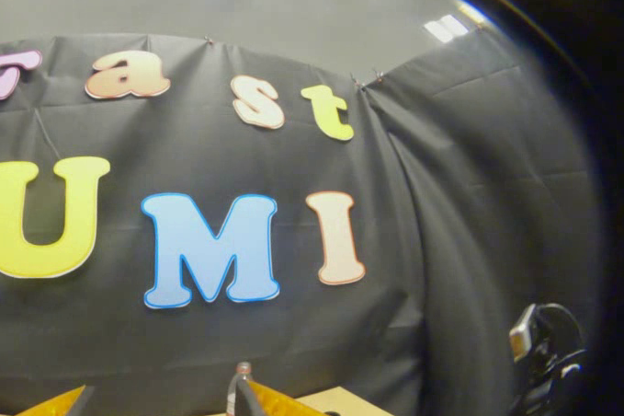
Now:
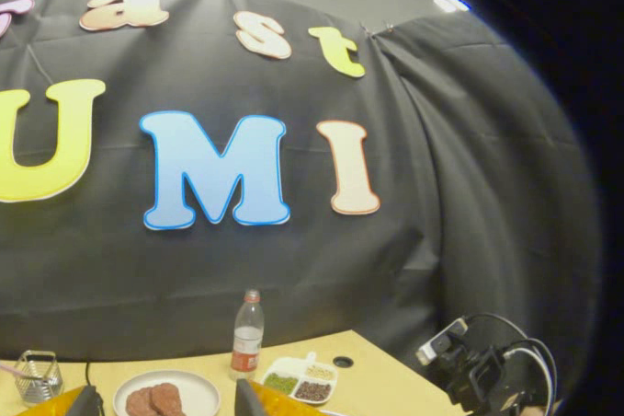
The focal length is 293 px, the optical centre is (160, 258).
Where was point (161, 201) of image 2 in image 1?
[160, 282]
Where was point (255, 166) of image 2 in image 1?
[248, 246]
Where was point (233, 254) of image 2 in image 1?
[227, 328]
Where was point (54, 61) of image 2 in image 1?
[61, 131]
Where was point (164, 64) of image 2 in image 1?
[164, 140]
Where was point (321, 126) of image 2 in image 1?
[310, 199]
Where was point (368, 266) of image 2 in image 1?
[354, 328]
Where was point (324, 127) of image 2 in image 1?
[313, 200]
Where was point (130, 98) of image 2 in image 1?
[133, 176]
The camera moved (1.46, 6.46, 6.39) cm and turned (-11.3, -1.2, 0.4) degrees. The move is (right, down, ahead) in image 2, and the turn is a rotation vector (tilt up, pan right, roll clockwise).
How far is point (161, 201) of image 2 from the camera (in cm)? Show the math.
Same point in image 1: (160, 282)
Lens distortion: too large to triangulate
Depth by eye ~ 62.6 cm
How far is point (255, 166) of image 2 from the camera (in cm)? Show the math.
Same point in image 1: (248, 246)
Lens distortion: too large to triangulate
Depth by eye ~ 63.3 cm
